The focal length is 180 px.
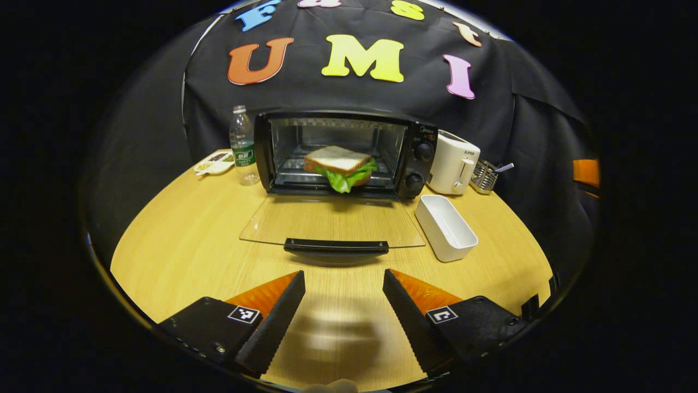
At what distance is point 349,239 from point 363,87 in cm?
62.7

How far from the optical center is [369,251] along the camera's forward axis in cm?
21.1

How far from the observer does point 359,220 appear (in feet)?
1.04

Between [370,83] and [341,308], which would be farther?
[370,83]

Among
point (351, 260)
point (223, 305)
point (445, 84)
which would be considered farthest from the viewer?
point (445, 84)

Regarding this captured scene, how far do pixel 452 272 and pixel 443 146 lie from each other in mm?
299

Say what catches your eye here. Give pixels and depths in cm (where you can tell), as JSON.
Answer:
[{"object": "worktop", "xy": [180, 240]}, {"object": "sandwich", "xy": [338, 166], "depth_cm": 31.5}]

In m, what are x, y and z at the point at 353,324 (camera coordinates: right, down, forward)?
(0.008, 0.163, 0.156)

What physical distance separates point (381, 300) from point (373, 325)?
4.1 cm

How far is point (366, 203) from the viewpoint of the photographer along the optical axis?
36.3 cm

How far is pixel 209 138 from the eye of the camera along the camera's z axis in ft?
1.89

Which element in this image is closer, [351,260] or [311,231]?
[351,260]

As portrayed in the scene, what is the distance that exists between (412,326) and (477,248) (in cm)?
28.2

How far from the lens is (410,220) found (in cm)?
32.5

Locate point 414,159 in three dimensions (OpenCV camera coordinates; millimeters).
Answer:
(126, -89, 299)

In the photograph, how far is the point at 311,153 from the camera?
13.88 inches

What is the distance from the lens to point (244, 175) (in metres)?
0.36

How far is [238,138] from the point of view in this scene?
301 mm
